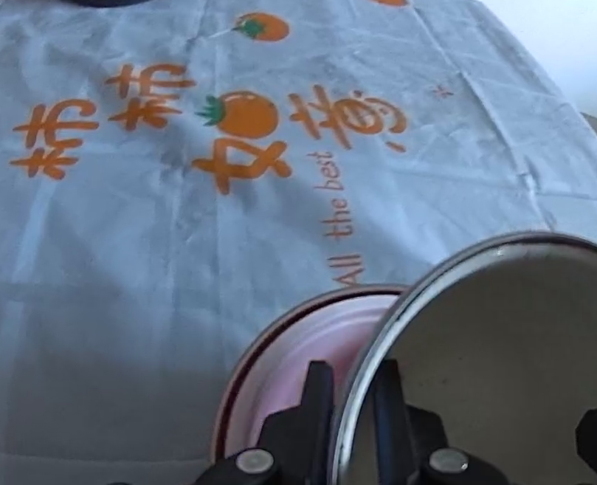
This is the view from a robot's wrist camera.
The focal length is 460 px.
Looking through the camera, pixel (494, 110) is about 39 cm away.
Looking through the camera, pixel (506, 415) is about 12 cm away.
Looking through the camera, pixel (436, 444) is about 8 cm away.
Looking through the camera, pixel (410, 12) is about 51 cm away.
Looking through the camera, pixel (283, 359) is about 13 cm away.
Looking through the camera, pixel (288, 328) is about 14 cm away.
